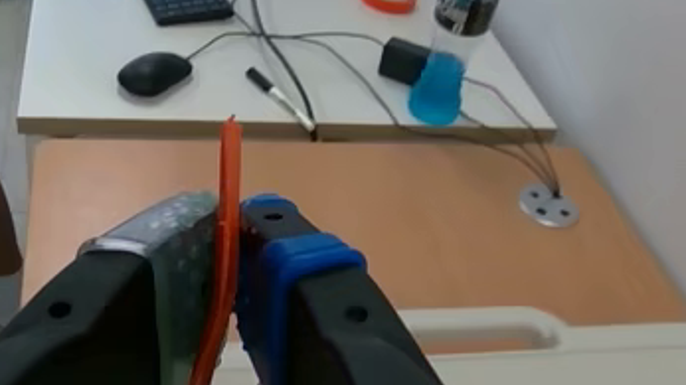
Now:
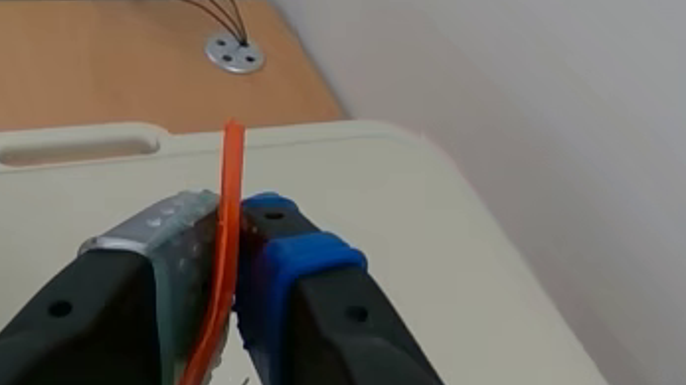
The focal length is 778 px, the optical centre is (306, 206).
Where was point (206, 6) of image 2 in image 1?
[517, 154]
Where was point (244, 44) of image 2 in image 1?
[557, 196]
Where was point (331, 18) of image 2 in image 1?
[656, 176]
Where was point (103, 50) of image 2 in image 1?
[419, 197]
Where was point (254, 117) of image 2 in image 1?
[572, 277]
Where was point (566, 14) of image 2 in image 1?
out of view
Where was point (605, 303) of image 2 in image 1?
out of view
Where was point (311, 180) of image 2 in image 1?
out of view
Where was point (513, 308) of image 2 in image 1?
out of view
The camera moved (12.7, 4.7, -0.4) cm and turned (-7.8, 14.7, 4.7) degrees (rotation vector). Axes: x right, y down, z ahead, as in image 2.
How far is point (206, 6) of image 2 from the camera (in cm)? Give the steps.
In image 1: (517, 154)
Lens distortion: small
Corrected for the turn = (517, 154) rotated by (7.8, -14.7, -4.7) degrees = (305, 40)
Shift in x = 305 − 206 = 99 px
Pixels from centre = 305 − 306 = -1 px
Depth = (focal length × move right − pixels from centre × move ahead) ÷ shift = (778 × 12.7 − (-1) × (-0.4)) ÷ 99 = (9880.6 − 0.4) ÷ 99 = 9880.2 ÷ 99 = 99.8 cm
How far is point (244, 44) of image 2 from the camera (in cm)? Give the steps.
In image 1: (557, 196)
Lens distortion: small
Corrected for the turn = (557, 196) rotated by (7.8, -14.7, -4.7) degrees = (345, 80)
Shift in x = 345 − 244 = 101 px
Pixels from centre = 345 − 306 = 39 px
Depth = (focal length × move right − pixels from centre × move ahead) ÷ shift = (778 × 12.7 − 39 × (-0.4)) ÷ 101 = (9880.6 − (-15.6)) ÷ 101 = 9896.2 ÷ 101 = 98.0 cm
